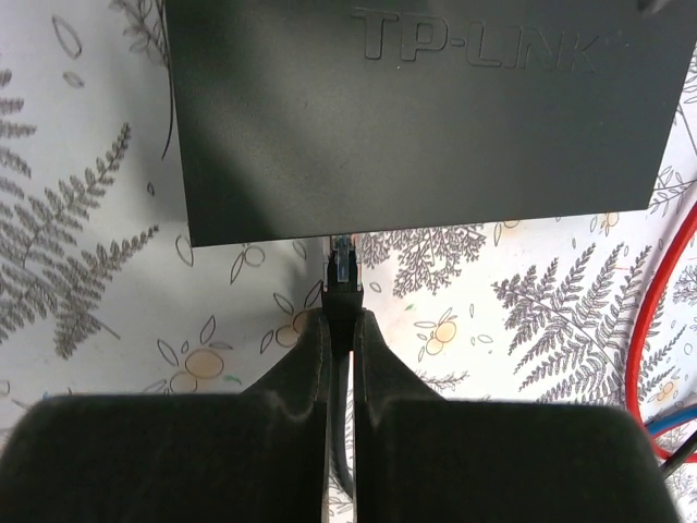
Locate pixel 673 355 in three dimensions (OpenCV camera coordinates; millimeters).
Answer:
(187, 52, 244)

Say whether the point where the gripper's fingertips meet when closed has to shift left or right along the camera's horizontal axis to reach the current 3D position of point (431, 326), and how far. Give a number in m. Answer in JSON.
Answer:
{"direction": "right", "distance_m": 0.035}

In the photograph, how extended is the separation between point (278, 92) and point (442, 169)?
0.05m

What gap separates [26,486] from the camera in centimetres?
3.1

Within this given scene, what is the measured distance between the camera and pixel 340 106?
103 millimetres

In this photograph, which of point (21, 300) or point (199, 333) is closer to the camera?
point (21, 300)

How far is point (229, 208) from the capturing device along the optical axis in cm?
10.4

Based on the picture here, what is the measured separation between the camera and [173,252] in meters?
0.13

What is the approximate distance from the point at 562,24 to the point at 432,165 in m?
0.05

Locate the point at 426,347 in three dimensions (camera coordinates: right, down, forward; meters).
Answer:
(0.032, 0.033, 0.176)

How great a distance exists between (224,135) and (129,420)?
0.08 metres

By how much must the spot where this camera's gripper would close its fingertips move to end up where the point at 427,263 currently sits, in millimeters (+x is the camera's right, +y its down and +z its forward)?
(31, -20, 12)

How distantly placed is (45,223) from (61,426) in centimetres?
10.2

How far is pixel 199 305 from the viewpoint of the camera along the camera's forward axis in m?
0.14

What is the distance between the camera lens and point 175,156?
0.12m

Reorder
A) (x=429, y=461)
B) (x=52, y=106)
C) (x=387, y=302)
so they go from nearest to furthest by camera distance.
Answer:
(x=429, y=461) → (x=52, y=106) → (x=387, y=302)

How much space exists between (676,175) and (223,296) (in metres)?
0.20

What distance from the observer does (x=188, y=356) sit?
0.14 m

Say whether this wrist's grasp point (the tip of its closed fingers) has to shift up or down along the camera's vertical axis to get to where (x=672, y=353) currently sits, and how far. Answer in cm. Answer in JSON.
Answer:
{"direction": "down", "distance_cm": 3.1}

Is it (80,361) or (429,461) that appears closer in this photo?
(429,461)

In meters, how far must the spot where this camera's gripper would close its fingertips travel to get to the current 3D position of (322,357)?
0.05

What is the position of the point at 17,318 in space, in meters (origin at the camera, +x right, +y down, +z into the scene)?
(-0.093, 0.015, 0.119)

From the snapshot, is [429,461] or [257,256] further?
[257,256]

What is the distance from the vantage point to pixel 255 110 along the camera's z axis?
97 millimetres

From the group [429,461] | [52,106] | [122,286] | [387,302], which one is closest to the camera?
[429,461]

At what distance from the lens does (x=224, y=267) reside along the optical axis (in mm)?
135
